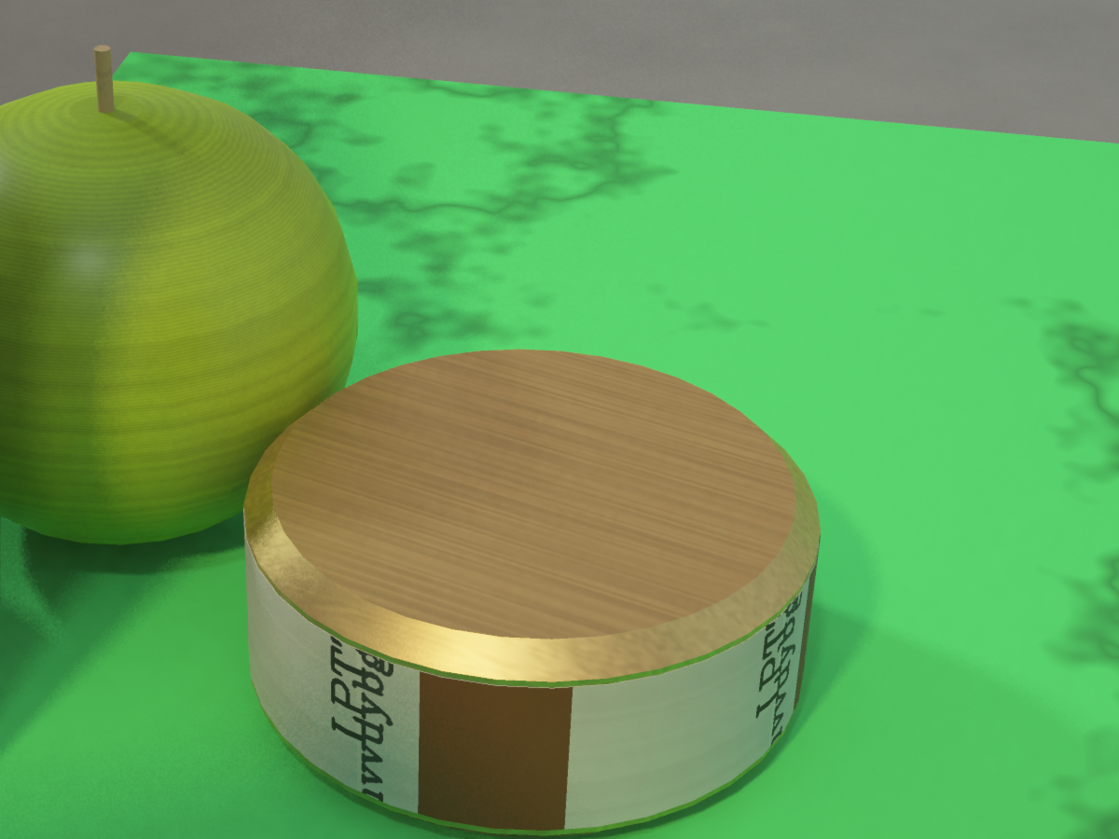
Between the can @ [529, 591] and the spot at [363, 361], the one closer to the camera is the can @ [529, 591].
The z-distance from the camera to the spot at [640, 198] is 49.8 cm.
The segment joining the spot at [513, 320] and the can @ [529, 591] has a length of 14.3 cm.
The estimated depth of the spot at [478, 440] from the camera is 34.6 cm.
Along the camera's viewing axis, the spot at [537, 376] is 36.3 cm out.
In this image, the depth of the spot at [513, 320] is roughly 44.9 cm.
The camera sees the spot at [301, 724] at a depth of 32.6 cm.
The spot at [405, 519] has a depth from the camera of 32.7 cm.
